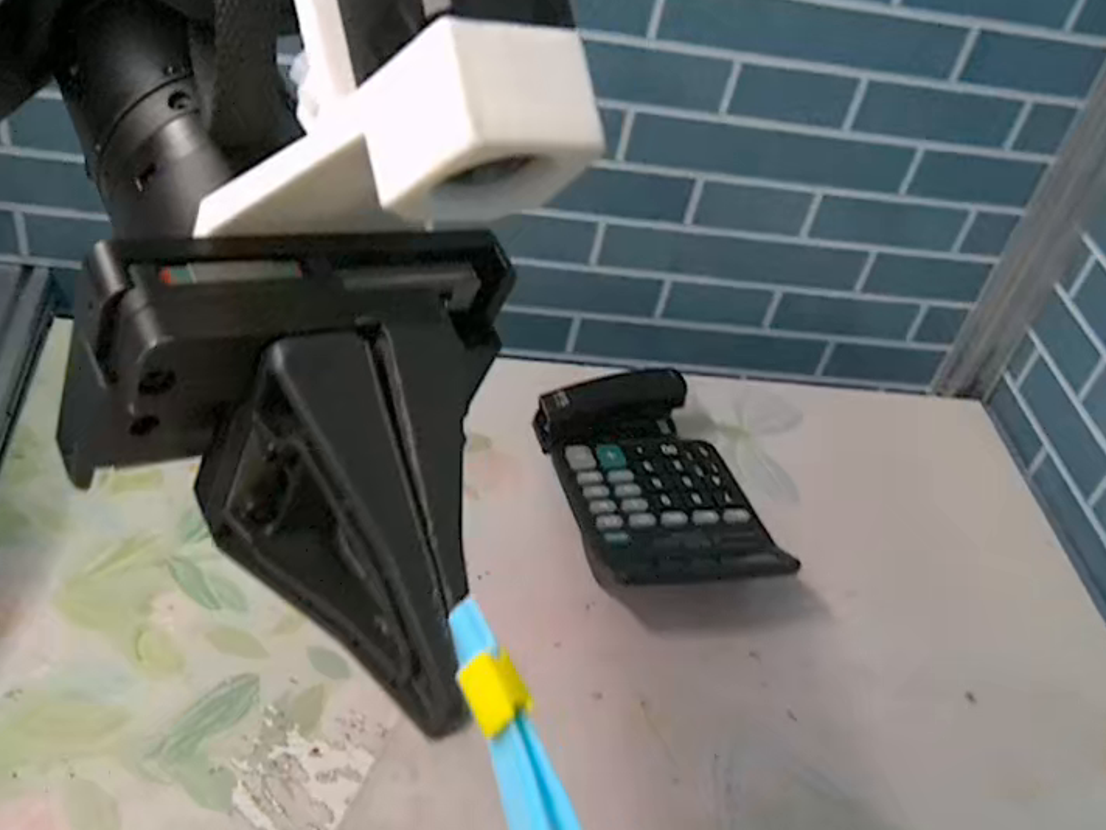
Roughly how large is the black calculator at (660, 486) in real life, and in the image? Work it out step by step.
True size: about 15.2 cm
Edge pixels: (613, 374), (701, 583)
Apparent size = sqrt((701 - 613)^2 + (583 - 374)^2) = 227 px
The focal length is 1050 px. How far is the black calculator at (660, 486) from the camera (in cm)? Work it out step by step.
Distance from the camera = focal length * true size / apparent size = 1050 * 15.2 / 227 = 70.3 cm
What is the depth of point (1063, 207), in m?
0.774
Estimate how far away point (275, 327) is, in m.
0.207
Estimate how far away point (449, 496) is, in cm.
21.3
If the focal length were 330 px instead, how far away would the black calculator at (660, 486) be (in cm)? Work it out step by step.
Distance from the camera = focal length * true size / apparent size = 330 * 15.2 / 227 = 22.1 cm
